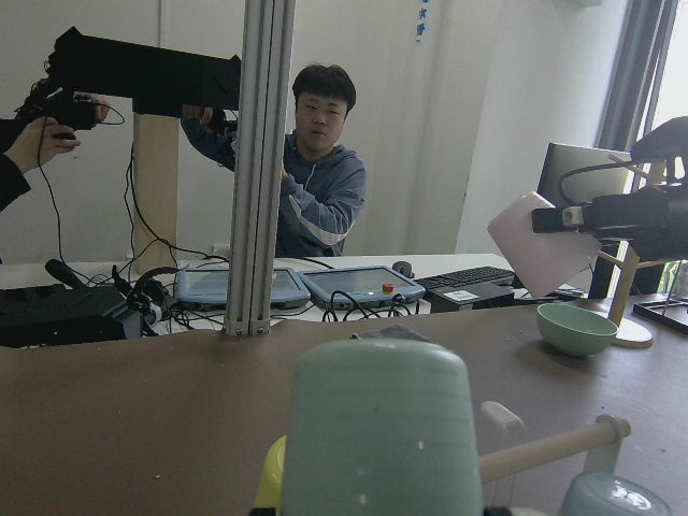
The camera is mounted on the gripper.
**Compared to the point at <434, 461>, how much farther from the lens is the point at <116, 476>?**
13.6 inches more distance.

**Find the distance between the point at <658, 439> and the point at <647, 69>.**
105.8 inches

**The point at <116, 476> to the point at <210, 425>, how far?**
I'd say 4.4 inches.

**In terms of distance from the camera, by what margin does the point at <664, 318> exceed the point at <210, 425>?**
My estimate is 20.9 inches.

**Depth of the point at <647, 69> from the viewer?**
Roughly 105.1 inches.

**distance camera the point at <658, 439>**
Depth: 25.1 inches.

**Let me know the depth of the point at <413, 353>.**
5.0 inches.

